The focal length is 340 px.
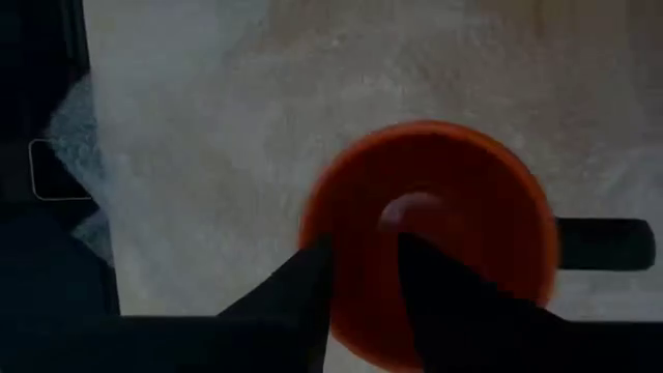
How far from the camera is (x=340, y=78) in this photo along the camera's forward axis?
9.34 inches

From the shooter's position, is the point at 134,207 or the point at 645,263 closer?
the point at 645,263

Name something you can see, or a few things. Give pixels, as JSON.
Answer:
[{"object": "orange-red mug", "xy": [430, 233]}]

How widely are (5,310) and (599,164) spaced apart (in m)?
0.478

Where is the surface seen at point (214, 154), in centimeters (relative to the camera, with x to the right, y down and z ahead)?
(-9.0, -2.5, 25.6)

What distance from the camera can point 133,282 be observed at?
0.268m

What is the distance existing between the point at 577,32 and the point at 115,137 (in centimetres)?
34.4

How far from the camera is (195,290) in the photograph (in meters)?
0.257

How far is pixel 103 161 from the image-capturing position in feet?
0.907

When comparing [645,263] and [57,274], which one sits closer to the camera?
[645,263]

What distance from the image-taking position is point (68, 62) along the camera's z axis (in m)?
0.281

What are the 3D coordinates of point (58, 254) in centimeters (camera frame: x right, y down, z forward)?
(-23.2, 5.6, 28.0)

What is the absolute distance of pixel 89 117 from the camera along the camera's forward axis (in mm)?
278

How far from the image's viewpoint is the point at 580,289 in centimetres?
20.4

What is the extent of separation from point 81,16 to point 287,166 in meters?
0.229

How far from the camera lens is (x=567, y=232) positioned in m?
0.204

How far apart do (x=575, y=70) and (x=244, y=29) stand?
228mm
